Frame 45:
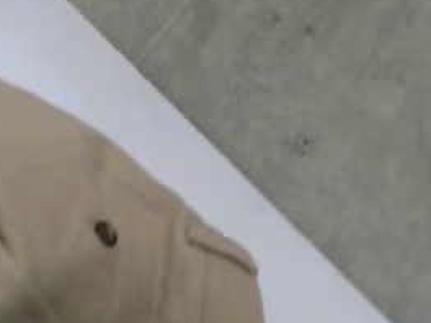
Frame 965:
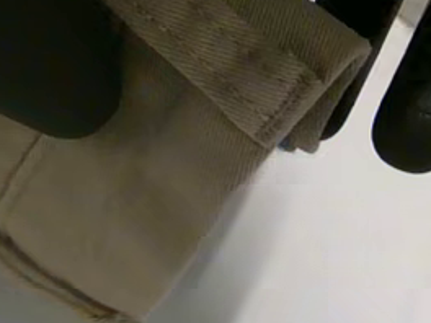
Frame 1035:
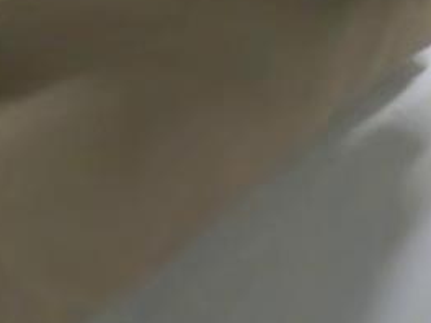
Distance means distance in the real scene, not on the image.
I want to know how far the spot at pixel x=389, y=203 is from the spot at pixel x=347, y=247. 0.028 m.
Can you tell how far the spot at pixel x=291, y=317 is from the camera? 0.177 m.
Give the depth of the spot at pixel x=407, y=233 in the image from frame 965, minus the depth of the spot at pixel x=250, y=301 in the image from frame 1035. 0.208 m.
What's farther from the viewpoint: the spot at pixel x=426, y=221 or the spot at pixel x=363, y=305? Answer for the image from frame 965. The spot at pixel x=426, y=221.
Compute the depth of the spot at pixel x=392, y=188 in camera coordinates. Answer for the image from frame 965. 0.409 m.
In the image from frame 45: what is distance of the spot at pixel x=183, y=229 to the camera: 0.417 m.
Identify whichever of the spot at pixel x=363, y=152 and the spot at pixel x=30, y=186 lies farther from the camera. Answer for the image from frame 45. The spot at pixel x=363, y=152.
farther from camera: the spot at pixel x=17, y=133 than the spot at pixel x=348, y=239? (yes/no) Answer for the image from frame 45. No.
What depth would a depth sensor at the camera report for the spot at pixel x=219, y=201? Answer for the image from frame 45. 0.636 m.
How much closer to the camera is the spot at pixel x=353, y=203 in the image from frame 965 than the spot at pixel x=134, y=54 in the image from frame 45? 0.392 m.
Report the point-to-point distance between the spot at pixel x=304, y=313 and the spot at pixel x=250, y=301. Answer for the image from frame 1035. 0.016 m.
